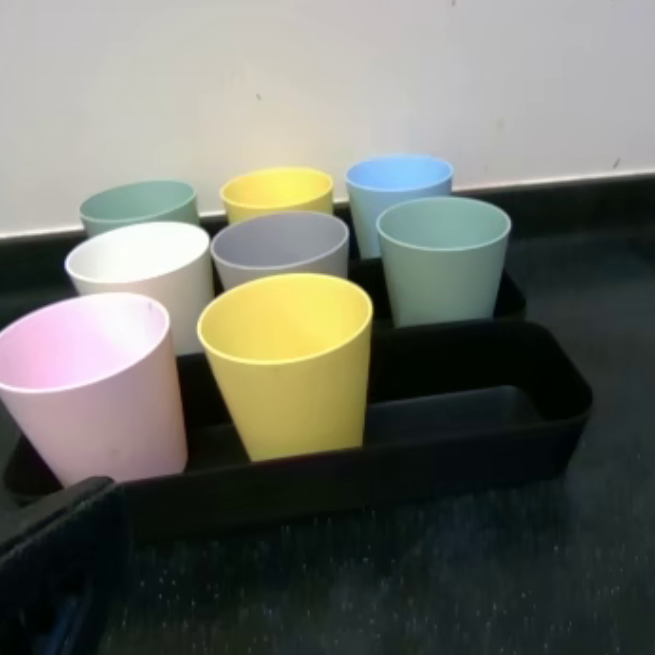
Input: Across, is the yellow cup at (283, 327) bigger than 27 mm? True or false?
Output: true
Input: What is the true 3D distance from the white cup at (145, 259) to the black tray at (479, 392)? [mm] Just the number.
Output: 205
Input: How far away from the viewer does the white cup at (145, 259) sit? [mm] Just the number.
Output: 353
